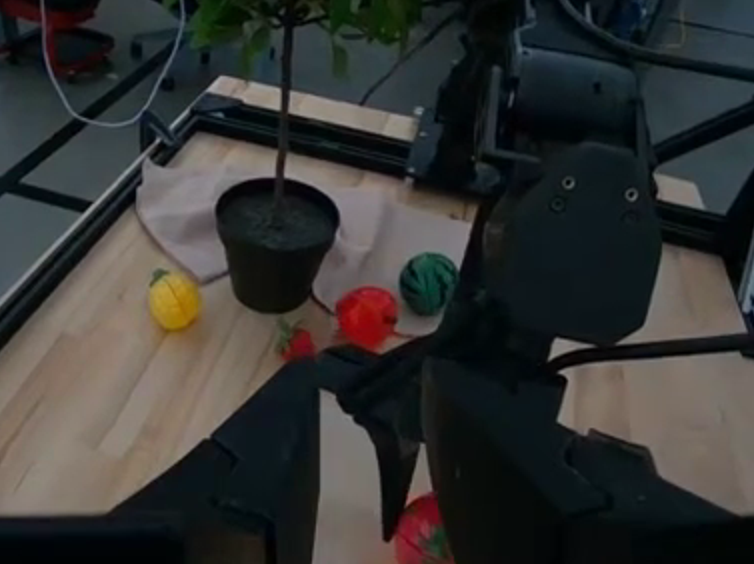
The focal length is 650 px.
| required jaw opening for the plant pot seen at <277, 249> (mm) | 101 |
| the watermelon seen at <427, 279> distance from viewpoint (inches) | 25.6 |
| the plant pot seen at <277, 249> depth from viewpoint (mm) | 588 |
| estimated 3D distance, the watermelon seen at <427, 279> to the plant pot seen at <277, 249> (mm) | 161 |
